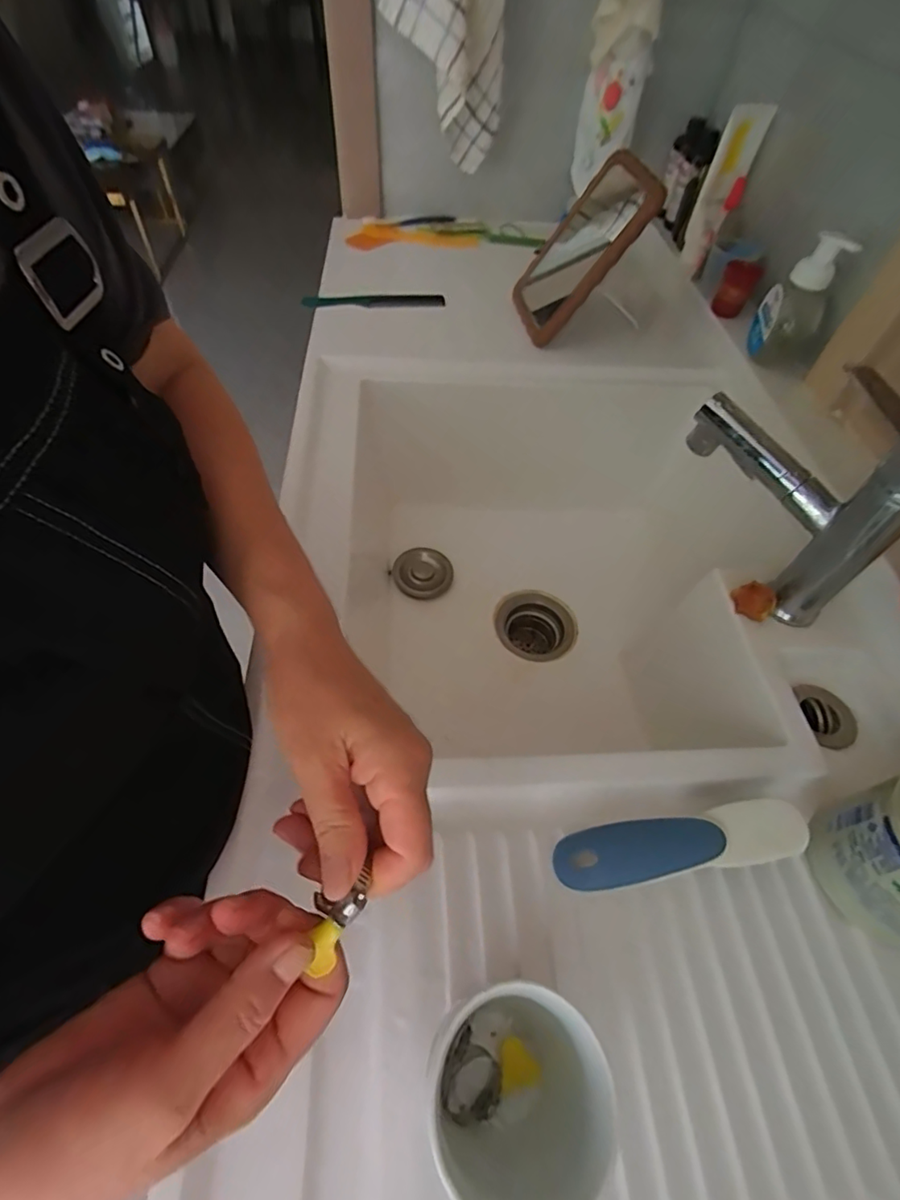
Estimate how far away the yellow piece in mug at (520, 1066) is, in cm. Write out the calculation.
Opposite edges: (510, 1035), (510, 1095)
Actual size across the view ≈ 3.3 cm
Apparent size = 1095 - 1035 = 60 px
Focal length ≈ 520 px
Distance from the camera = focal length * actual size / apparent size = 520 * 3.3 / 60 = 28.6 cm
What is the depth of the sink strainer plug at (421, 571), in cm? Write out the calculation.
Opposite edges: (389, 574), (454, 574)
Actual size across the view ≈ 9.1 cm
Apparent size = 454 - 389 = 65 px
Distance from the camera = focal length * actual size / apparent size = 520 * 9.1 / 65 = 72.8 cm
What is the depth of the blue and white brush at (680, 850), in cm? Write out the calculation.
Opposite edges: (552, 867), (806, 822)
Actual size across the view ≈ 17.6 cm
Apparent size = sqrt((806 - 552)^2 + (867 - 822)^2) = 258 px
Distance from the camera = focal length * actual size / apparent size = 520 * 17.6 / 258 = 35.5 cm
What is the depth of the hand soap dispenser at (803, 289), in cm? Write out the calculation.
Opposite edges: (835, 231), (761, 364)
Actual size across the view ≈ 17.9 cm
Apparent size = sqrt((835 - 761)^2 + (364 - 231)^2) = 152 px
Distance from the camera = focal length * actual size / apparent size = 520 * 17.9 / 152 = 61.2 cm
